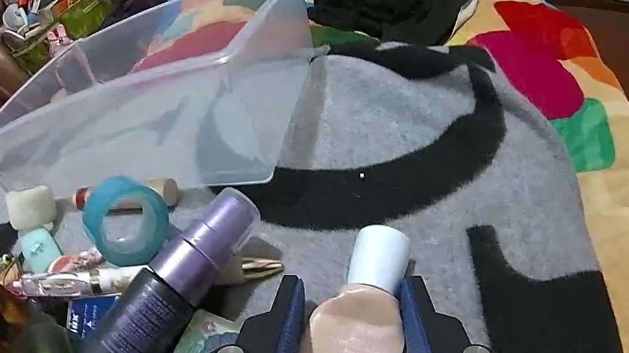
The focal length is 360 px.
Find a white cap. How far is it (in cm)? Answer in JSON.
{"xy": [379, 258], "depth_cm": 12.2}
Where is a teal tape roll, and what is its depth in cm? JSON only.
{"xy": [138, 248], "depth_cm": 14.0}
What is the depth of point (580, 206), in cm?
14.3
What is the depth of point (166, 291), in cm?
10.6
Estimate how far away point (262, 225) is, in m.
0.161
